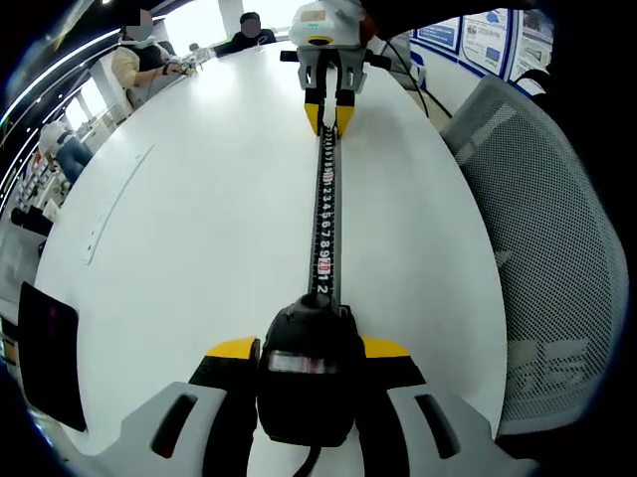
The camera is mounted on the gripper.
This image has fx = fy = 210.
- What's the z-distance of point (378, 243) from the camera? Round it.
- Roughly 20 centimetres.
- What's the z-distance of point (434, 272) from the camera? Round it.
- Roughly 18 centimetres.
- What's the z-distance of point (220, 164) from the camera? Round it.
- Roughly 27 centimetres.
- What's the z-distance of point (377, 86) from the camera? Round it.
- Roughly 38 centimetres.
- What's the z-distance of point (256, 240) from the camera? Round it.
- Roughly 21 centimetres.
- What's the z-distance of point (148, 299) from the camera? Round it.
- Roughly 18 centimetres.
